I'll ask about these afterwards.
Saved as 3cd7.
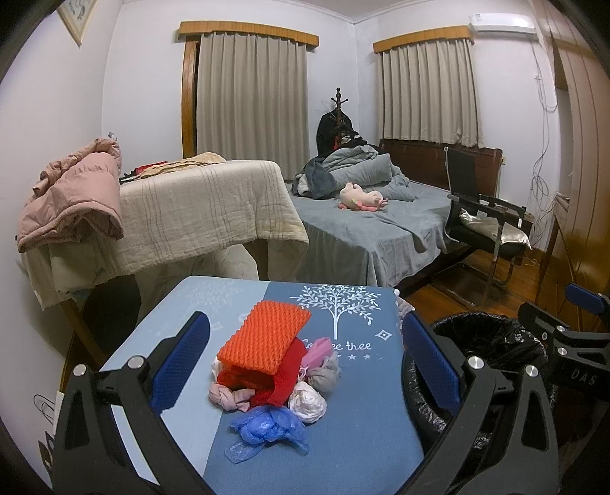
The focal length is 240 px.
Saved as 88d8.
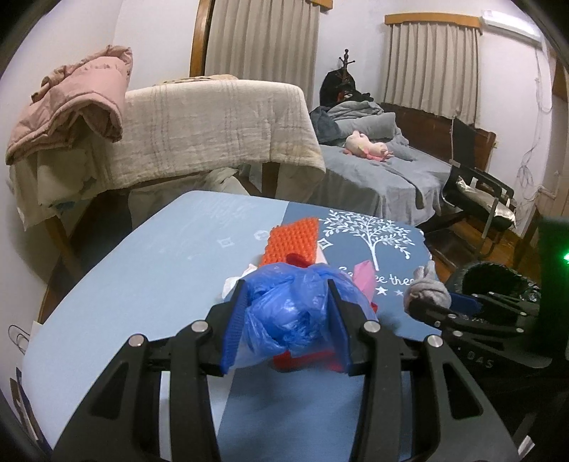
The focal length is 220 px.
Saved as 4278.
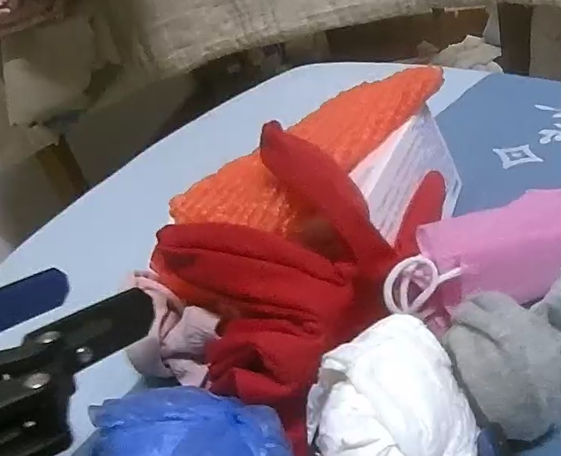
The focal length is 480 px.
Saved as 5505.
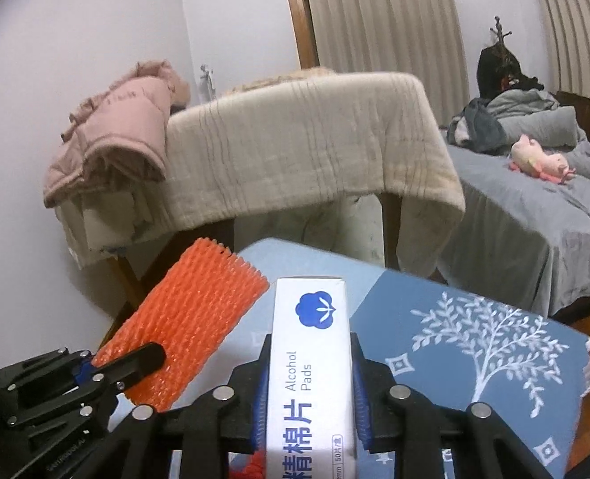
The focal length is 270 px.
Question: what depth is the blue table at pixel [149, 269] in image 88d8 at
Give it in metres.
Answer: 0.28

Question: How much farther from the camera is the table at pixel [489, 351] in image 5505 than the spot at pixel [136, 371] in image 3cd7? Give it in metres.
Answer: 0.16

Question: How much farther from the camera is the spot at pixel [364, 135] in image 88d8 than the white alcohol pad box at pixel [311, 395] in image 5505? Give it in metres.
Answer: 1.17

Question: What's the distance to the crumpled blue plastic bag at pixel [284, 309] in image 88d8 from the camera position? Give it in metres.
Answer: 0.11

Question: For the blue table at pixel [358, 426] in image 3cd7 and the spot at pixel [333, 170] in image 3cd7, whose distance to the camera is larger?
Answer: spot at pixel [333, 170] in image 3cd7

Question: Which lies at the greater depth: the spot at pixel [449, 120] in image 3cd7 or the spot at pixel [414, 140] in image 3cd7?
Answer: spot at pixel [414, 140] in image 3cd7

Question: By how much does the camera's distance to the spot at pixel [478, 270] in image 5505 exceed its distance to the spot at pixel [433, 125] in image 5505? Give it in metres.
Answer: 0.35

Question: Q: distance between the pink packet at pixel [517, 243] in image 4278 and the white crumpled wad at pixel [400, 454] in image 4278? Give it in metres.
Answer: 0.10

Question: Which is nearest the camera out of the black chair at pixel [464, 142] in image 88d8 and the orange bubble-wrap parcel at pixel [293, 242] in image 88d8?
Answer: orange bubble-wrap parcel

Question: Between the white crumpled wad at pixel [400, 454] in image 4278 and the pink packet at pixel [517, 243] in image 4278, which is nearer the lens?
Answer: white crumpled wad

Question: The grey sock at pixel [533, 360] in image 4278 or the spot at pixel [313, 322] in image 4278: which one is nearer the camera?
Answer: grey sock at pixel [533, 360] in image 4278

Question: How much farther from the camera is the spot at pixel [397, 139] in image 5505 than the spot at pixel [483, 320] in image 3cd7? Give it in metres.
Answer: 0.12

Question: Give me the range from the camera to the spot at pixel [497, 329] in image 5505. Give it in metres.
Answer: 0.24

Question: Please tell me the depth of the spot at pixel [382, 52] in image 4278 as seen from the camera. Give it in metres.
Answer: 2.21

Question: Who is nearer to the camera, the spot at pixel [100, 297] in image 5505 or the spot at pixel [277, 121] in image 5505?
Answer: spot at pixel [277, 121] in image 5505

